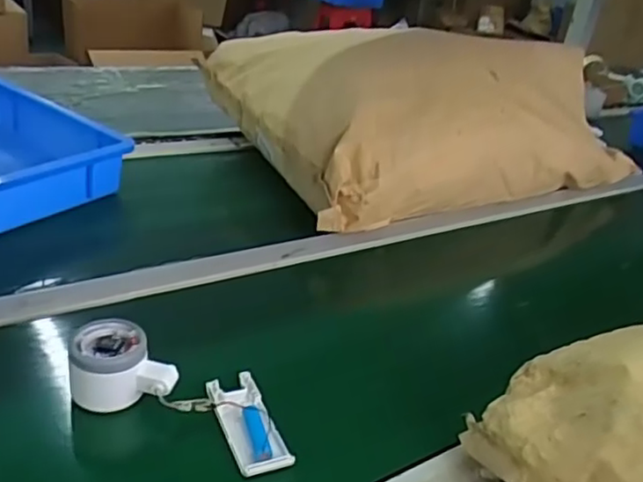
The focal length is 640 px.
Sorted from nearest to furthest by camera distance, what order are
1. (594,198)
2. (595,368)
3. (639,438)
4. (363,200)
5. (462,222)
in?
(639,438) < (595,368) < (363,200) < (462,222) < (594,198)

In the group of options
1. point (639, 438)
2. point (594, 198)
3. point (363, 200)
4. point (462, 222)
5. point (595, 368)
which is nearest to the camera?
point (639, 438)

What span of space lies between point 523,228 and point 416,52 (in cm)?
34.7

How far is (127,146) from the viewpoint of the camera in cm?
81.3

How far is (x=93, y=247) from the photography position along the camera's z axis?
83.0 cm

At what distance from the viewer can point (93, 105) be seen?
1.137 m

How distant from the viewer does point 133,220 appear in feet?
2.860

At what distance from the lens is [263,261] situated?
29.20 inches

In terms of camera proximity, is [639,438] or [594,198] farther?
[594,198]

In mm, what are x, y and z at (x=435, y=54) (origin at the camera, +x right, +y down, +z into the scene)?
(156, -254, 864)

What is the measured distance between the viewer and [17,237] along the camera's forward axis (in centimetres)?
75.9

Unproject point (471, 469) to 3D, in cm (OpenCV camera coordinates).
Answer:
(12.0, 18.1, 50.4)

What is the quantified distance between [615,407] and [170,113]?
0.976 metres

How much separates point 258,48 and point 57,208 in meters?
0.385

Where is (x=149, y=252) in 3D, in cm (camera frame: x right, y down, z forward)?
(-23.1, 1.6, 86.6)

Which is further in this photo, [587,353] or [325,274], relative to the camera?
[325,274]

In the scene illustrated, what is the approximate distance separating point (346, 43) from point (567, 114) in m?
0.384

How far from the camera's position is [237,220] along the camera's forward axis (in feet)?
3.138

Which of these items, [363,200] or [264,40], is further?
[264,40]

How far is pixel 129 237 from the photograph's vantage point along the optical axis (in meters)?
0.862

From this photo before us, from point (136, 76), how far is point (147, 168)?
432 mm

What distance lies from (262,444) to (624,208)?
92.1 centimetres

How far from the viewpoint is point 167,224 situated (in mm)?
900
